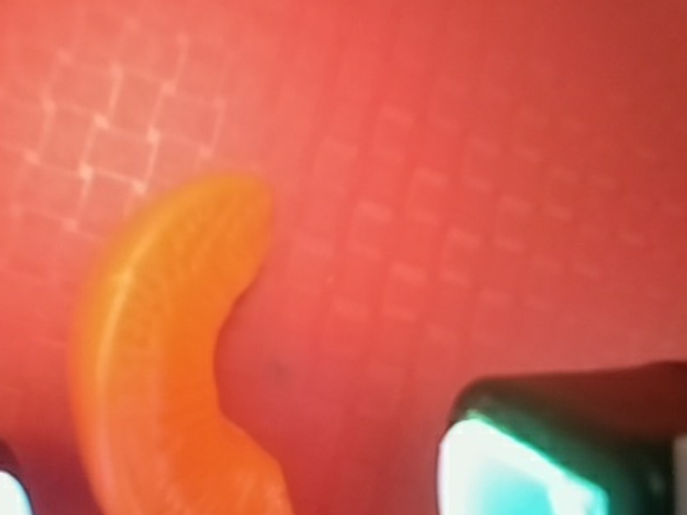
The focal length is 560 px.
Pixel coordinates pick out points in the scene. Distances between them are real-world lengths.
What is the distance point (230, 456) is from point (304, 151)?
48 mm

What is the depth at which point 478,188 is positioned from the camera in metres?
0.099

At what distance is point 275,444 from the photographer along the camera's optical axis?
8.5 centimetres

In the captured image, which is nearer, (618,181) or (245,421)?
(245,421)

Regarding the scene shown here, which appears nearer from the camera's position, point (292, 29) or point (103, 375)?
point (103, 375)

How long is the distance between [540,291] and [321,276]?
0.129 feet

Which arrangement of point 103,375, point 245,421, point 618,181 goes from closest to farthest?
point 103,375
point 245,421
point 618,181

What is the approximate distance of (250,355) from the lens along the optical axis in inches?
3.33

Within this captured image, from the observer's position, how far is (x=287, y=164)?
89 millimetres

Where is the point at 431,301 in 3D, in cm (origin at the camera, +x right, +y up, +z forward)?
(1.4, -0.7, 9.5)

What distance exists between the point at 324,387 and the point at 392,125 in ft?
0.145

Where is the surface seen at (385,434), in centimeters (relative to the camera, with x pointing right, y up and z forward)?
(0.7, -2.8, 9.0)

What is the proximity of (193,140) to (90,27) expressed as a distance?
0.024 meters

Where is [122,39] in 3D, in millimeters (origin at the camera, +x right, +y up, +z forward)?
(-34, 34, 82)

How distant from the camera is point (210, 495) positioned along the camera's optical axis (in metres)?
0.070

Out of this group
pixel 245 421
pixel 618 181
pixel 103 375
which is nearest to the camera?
pixel 103 375

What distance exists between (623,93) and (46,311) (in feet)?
0.357

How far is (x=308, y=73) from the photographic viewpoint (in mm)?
91

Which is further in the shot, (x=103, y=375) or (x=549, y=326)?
(x=549, y=326)

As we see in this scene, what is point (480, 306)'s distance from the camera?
9.7 centimetres

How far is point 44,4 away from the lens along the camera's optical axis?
0.258ft

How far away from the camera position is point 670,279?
0.363ft
